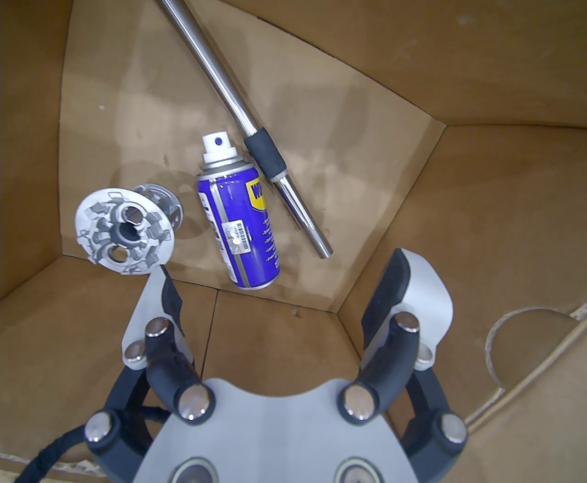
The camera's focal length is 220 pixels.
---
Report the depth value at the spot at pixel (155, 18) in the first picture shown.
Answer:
around 0.127 meters
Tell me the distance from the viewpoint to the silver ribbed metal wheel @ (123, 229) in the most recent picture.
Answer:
around 0.137 meters
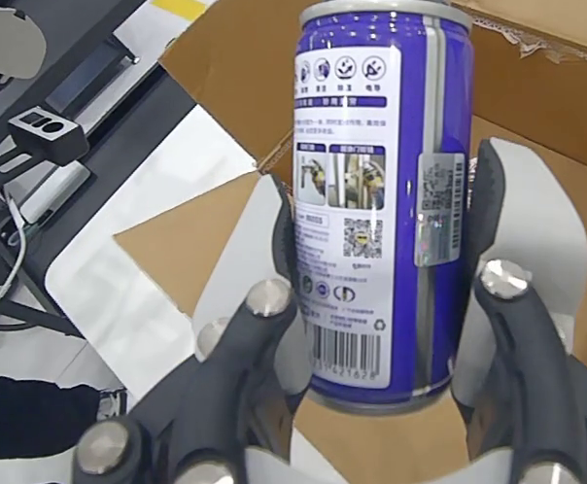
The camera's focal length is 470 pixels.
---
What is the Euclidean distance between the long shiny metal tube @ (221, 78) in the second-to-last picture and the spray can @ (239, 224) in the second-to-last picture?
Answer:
around 0.100 meters
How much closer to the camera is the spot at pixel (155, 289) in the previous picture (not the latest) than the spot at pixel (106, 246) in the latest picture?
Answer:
0.575 meters
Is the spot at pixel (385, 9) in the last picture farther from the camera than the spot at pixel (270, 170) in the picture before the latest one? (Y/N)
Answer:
N
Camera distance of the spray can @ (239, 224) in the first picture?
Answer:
around 0.161 meters
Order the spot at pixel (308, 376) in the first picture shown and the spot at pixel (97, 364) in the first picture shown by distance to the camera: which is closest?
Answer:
the spot at pixel (97, 364) in the first picture shown
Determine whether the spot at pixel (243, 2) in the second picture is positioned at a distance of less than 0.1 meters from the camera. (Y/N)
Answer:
N
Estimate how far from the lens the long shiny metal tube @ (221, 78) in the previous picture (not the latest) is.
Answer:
around 0.141 meters
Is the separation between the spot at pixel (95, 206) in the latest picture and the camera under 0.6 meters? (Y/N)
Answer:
N
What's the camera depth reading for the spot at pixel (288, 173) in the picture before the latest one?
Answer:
around 0.177 meters
